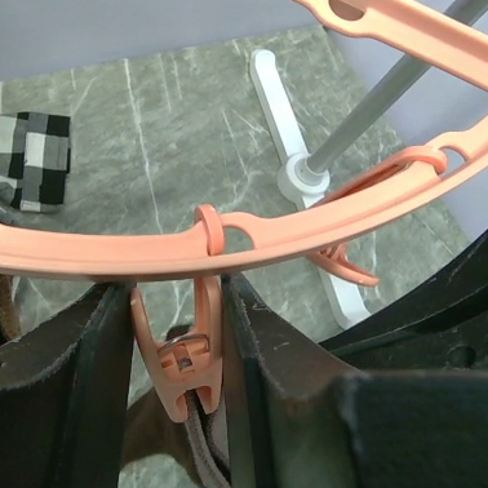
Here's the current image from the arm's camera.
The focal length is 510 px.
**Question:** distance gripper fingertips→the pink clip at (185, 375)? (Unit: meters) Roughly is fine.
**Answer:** 0.03

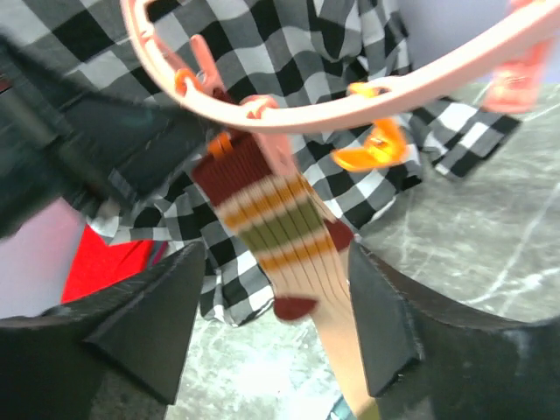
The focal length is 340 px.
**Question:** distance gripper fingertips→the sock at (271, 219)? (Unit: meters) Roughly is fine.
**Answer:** 0.05

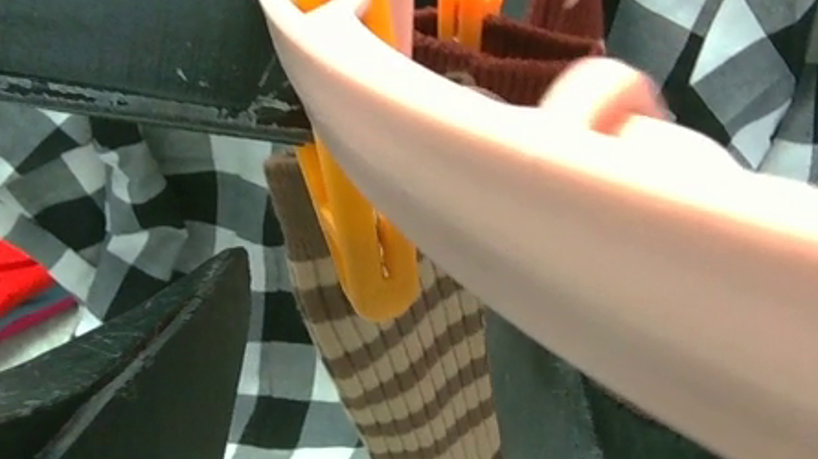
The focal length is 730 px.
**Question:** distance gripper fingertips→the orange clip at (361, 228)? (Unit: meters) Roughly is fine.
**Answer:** 0.02

